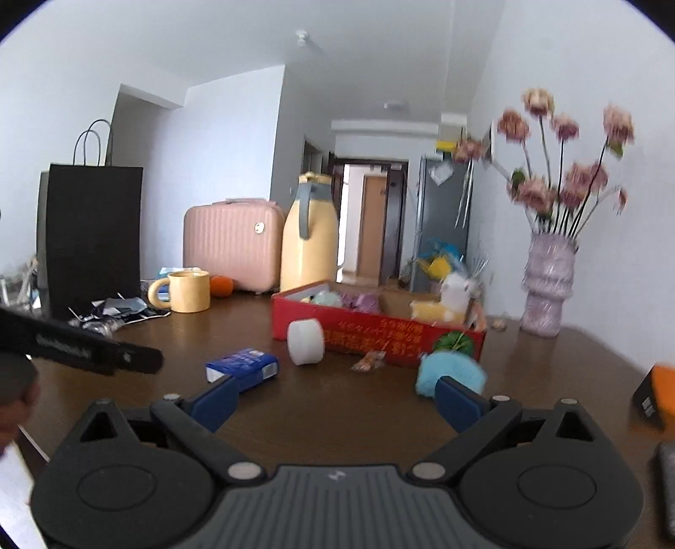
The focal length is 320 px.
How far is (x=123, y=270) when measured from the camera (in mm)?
606

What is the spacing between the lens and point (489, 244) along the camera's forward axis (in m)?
2.086

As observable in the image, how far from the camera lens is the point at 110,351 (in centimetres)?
15.2

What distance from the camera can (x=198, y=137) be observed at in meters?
2.979

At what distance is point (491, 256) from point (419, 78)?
85.31 inches

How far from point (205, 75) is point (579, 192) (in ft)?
12.590

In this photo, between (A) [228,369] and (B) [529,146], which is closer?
(A) [228,369]

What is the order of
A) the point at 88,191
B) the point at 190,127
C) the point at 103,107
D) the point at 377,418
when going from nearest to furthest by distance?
the point at 377,418 → the point at 88,191 → the point at 103,107 → the point at 190,127

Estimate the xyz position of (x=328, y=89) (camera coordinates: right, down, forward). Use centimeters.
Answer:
(-12.1, -261.8, 321.3)

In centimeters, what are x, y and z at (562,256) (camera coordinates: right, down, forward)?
(51.1, -10.7, 58.1)

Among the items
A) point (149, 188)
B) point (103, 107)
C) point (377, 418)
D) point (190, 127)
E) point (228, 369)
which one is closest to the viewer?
point (377, 418)

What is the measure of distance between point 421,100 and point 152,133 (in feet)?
11.305

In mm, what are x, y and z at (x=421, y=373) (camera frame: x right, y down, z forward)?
(99, 83, 361)

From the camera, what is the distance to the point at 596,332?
637 mm

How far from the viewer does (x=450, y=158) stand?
2.920 metres

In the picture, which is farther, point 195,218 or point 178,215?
point 178,215

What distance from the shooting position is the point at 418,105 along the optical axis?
133.68 inches

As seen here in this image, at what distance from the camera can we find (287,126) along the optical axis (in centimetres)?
304.4

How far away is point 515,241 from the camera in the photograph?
4.894 ft

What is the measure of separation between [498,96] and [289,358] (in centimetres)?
234.4

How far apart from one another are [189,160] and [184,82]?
1.094 m

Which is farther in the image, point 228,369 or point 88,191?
point 88,191

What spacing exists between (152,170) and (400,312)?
390.5 centimetres
